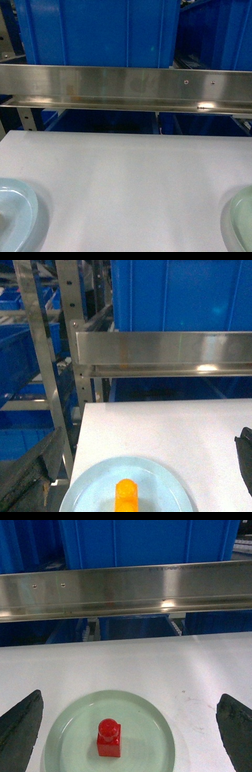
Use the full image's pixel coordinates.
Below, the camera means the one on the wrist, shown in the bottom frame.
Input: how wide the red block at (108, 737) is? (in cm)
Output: 3 centimetres or so.
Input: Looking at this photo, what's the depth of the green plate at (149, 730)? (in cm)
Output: Around 32 centimetres.
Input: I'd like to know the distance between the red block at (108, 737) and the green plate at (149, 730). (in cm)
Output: About 8 centimetres.
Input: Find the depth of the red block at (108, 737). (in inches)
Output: It's about 11 inches away.
